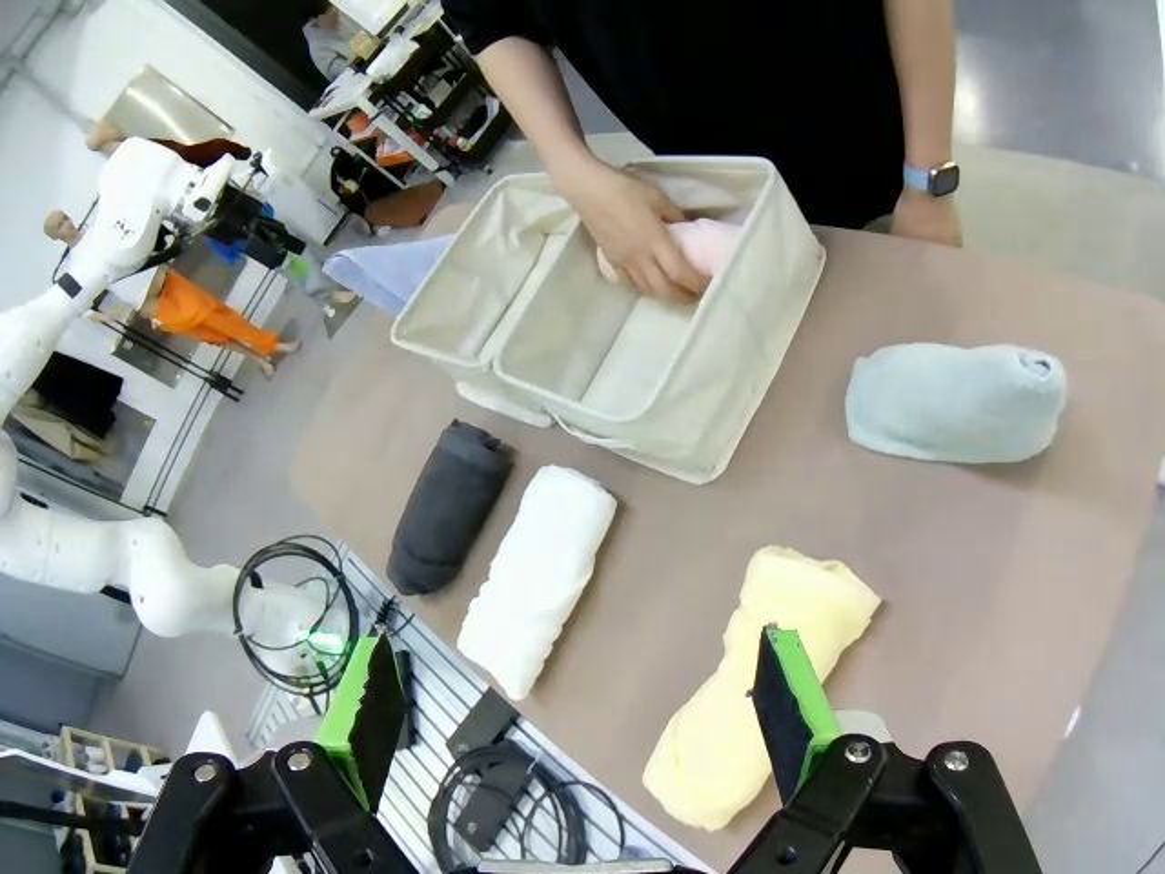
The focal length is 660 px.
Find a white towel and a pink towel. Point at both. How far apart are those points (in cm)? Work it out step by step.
White towel: at (543, 563), depth: about 60.9 cm
Pink towel: at (705, 241), depth: about 57.4 cm
Gap across the image: about 33.0 cm
Depth gap = 60.9 - 57.4 = 3.5 cm
Straight-line distance = sqrt(gap across the image^2 + depth gap^2) = sqrt(33.0^2 + 3.5^2) = 33.2 cm
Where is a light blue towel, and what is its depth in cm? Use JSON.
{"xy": [929, 401], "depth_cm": 42.0}
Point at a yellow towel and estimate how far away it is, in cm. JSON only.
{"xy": [710, 765], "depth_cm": 44.0}
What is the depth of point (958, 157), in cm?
158.3
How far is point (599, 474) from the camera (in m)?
0.698
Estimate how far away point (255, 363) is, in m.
3.924
